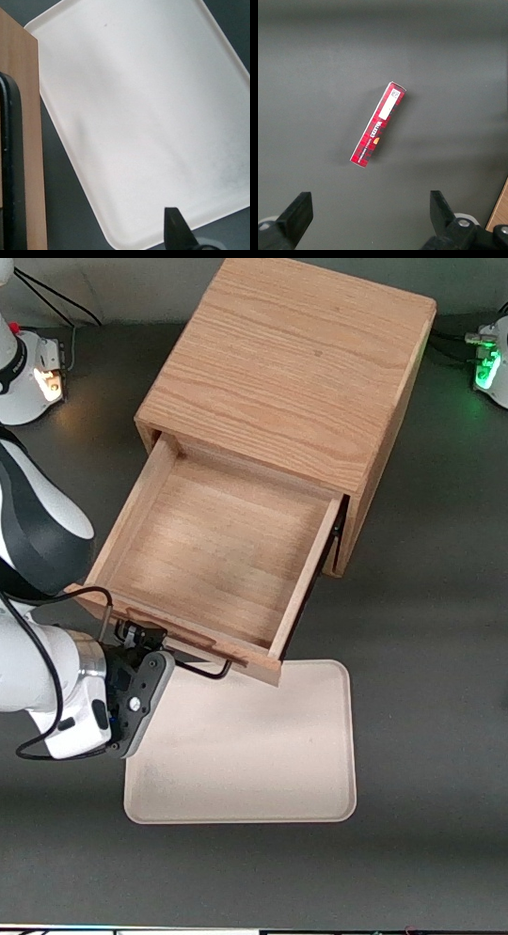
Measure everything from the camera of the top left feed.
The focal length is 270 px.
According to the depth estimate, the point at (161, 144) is 38 cm from the camera.
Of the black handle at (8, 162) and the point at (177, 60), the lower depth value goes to the black handle at (8, 162).
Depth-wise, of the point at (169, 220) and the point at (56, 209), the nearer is the point at (169, 220).
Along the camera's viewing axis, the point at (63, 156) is 40 cm out.
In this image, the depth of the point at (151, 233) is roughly 37 cm.
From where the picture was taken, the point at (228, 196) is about 36 cm away.
